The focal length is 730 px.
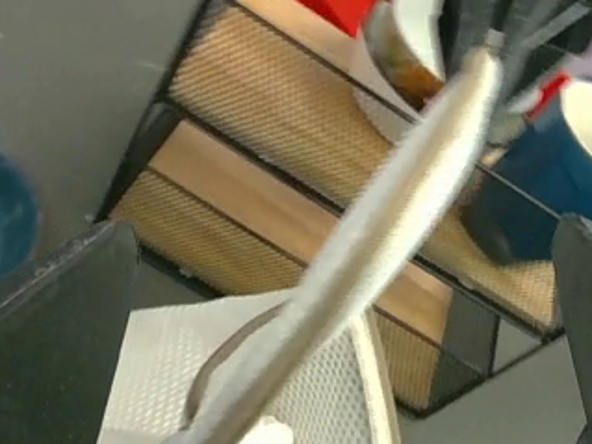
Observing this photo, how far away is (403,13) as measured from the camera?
449 millimetres

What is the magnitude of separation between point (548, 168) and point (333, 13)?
37.4 cm

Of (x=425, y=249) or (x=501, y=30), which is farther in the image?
(x=425, y=249)

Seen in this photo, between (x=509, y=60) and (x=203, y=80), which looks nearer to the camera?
(x=509, y=60)

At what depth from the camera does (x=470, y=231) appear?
1.571 feet

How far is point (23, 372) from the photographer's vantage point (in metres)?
0.10

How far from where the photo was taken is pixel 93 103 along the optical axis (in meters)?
0.62

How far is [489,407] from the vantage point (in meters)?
0.63

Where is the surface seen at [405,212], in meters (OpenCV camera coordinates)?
(0.027, -0.002, 0.180)

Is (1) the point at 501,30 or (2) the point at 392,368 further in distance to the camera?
(2) the point at 392,368

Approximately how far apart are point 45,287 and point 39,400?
0.02m

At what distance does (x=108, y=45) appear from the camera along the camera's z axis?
2.173 feet

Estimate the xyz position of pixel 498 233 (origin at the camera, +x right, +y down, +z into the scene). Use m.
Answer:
(0.129, 0.007, 0.458)

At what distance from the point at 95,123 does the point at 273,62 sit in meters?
0.20

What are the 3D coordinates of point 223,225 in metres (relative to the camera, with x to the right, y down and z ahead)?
(-0.049, 0.002, 0.504)

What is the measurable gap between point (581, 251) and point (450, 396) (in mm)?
448

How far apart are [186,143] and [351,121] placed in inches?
4.44

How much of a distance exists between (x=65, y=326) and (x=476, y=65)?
141 millimetres

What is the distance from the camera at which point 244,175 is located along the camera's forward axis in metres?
0.49

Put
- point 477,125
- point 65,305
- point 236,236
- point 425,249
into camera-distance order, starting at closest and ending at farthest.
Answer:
1. point 65,305
2. point 477,125
3. point 425,249
4. point 236,236

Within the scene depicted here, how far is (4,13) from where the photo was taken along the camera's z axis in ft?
2.06

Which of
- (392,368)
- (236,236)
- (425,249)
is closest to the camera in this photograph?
(425,249)

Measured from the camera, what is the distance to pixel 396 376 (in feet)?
1.85
